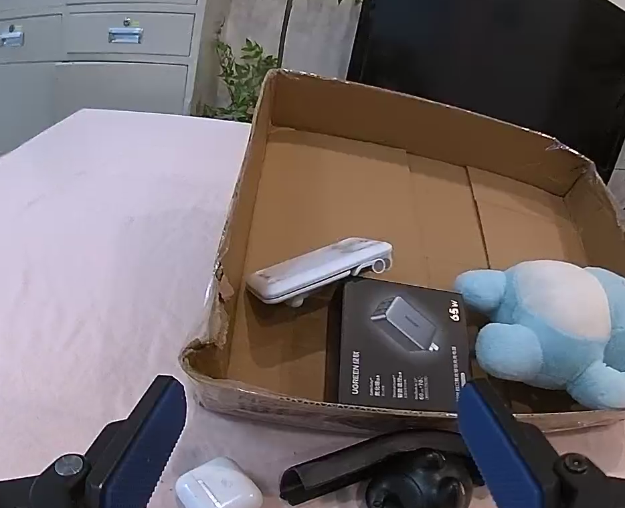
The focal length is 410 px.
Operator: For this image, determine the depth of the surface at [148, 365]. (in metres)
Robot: 0.285 metres
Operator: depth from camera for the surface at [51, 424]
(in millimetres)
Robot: 220 millimetres
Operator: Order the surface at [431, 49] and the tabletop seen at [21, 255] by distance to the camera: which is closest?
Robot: The tabletop seen at [21, 255]
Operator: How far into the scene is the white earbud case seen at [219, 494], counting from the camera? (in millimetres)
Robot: 196 millimetres
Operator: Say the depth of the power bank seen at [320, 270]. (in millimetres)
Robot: 285 millimetres
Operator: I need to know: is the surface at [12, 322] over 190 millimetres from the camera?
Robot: Yes
